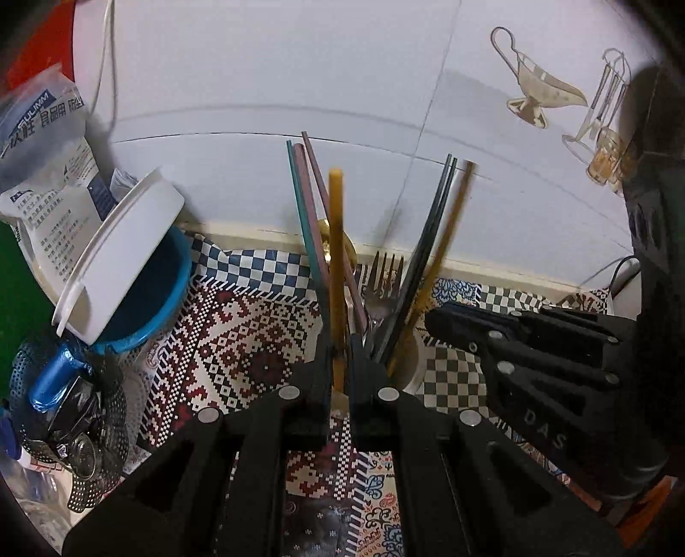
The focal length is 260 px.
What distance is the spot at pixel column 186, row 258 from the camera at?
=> 253 millimetres
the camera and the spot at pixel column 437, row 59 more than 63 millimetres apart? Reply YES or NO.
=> YES
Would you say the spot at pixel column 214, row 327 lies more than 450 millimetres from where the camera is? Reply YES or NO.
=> NO
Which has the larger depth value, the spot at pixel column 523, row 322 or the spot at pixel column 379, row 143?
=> the spot at pixel column 379, row 143
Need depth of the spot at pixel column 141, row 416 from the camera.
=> 185 millimetres
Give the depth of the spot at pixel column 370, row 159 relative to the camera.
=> 237 millimetres
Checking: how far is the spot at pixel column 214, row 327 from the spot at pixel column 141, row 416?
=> 140 millimetres
